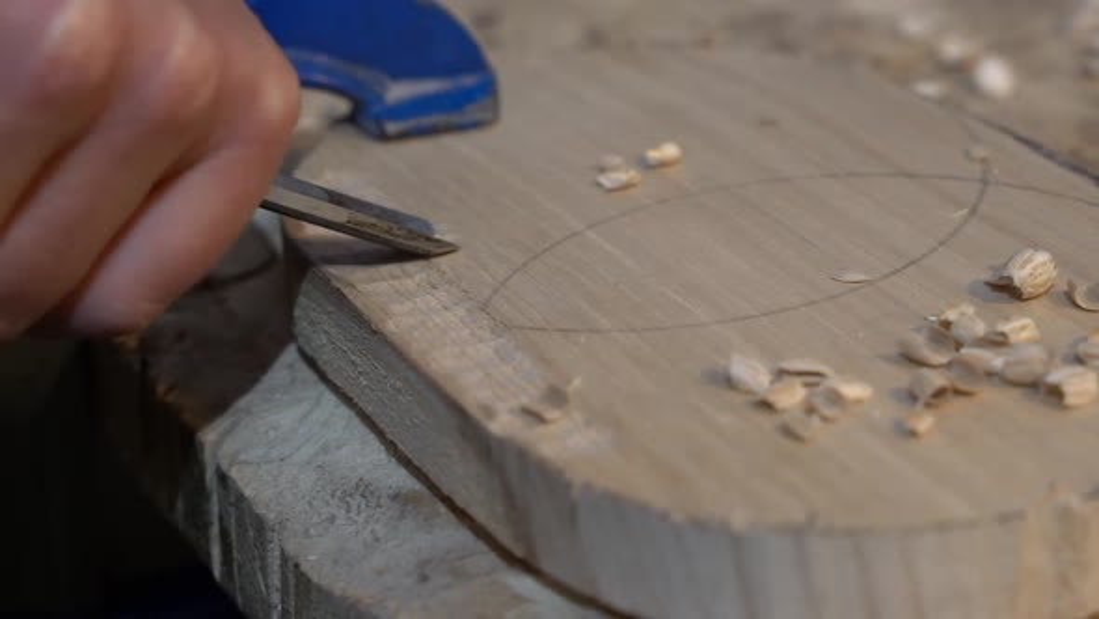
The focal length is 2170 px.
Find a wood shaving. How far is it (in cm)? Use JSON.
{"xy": [837, 398], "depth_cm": 54.8}
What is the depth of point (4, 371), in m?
0.789
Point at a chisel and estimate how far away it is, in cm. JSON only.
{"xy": [354, 217], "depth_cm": 61.1}
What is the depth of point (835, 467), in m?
0.526
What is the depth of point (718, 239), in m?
0.632
